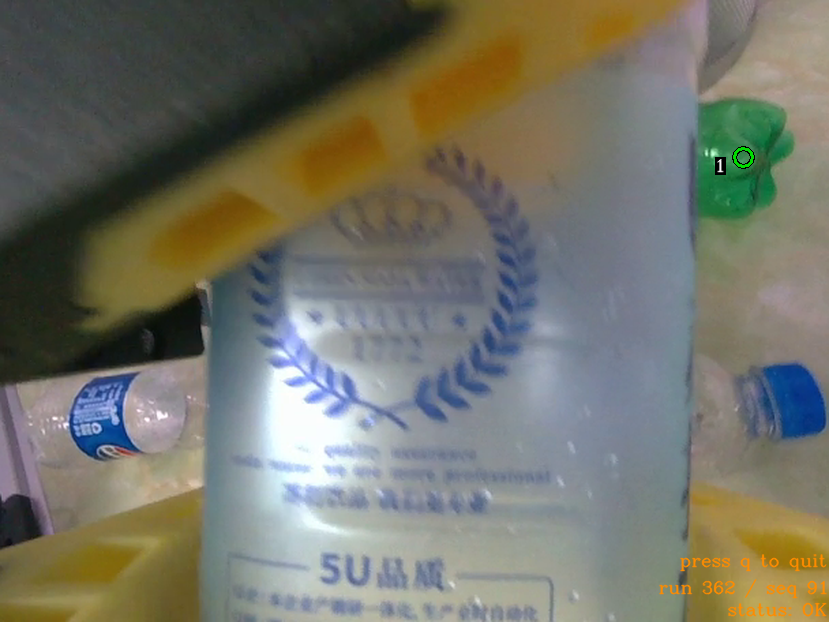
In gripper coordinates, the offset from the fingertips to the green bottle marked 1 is 5.9 inches right, 1.0 inches up and 7.5 inches forward.
